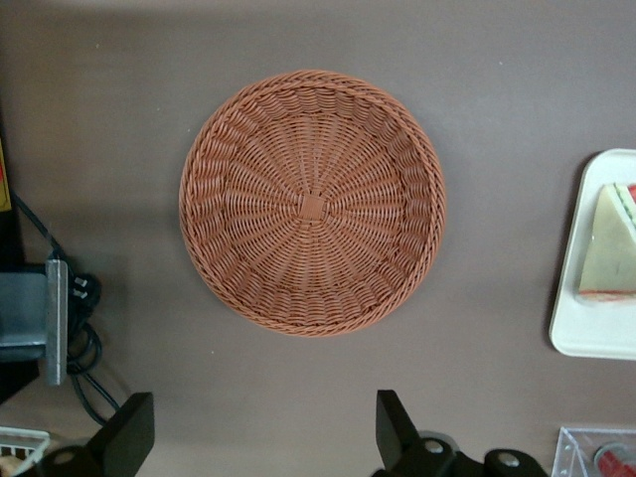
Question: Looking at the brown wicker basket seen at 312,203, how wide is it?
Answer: 289 mm

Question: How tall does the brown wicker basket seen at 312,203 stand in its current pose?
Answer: 58 mm

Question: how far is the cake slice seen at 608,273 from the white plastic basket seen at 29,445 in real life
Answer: 779 mm

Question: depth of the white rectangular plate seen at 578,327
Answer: 506 mm

